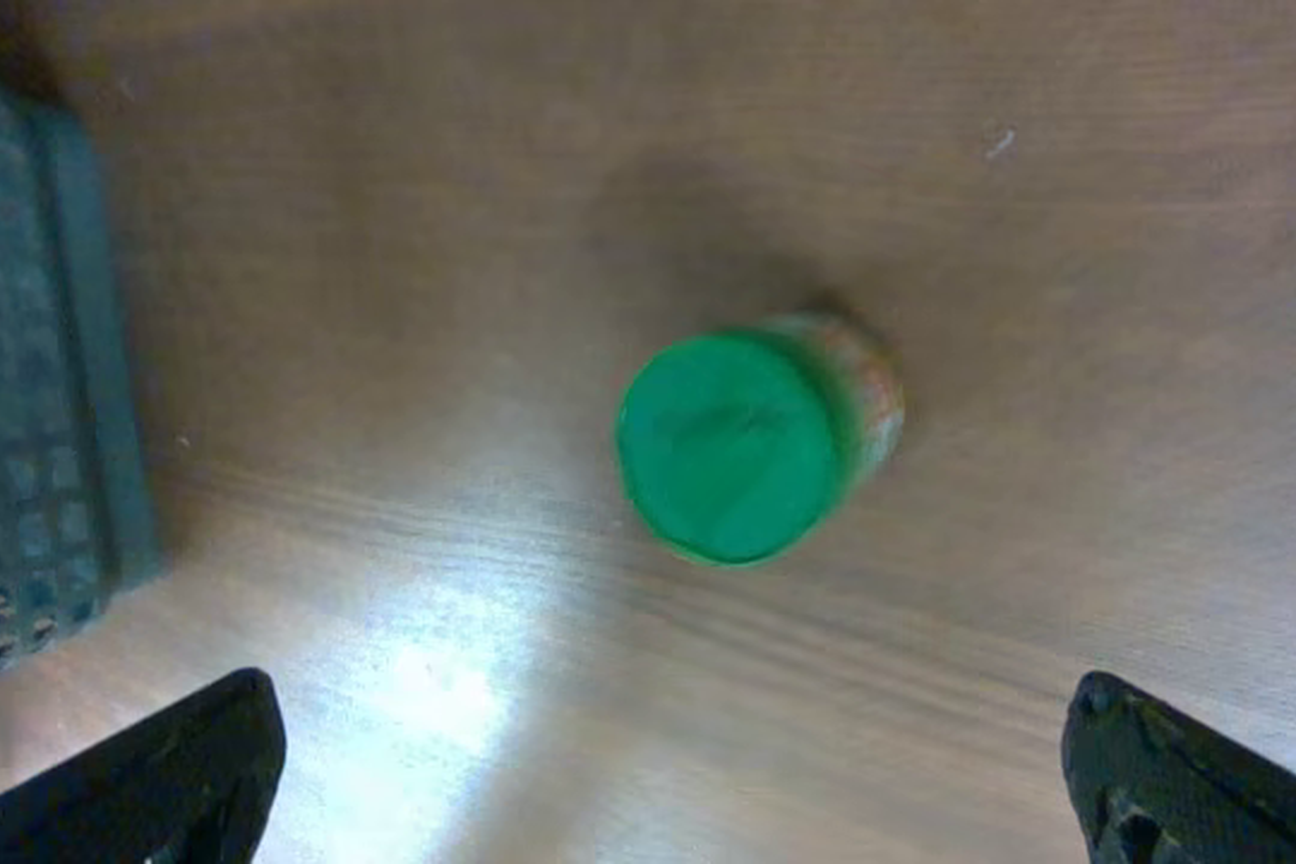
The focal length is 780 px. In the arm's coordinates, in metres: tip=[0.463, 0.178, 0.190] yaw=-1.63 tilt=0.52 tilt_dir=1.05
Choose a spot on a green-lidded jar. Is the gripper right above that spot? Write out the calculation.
Green-lidded jar: at (764, 406)
Going straight down, the gripper lands at: (935, 425)
Offset right in the picture ≈ -0.031 m
Offset up in the picture ≈ 0.018 m
Picture right, in the arm's axes = (cos(yaw), sin(yaw)) = (cos(-1.63), sin(-1.63)) = (-0.059, -0.998)
Picture up, in the arm's axes = (-sin(yaw), cos(yaw)) = (0.998, -0.059)
Move = offset right · picture right + offset up · picture up = -0.031 · (-0.059, -0.998) + 0.018 · (0.998, -0.059) = (0.020, 0.030) m
Goal = tip + move = (0.463, 0.178) + (0.020, 0.030) = (0.483, 0.208) m
Length of the move = √(0.020² + 0.030²) = 0.036 m
Lined up (within 0.02 m)? 0.036 ≥ 0.02, so no
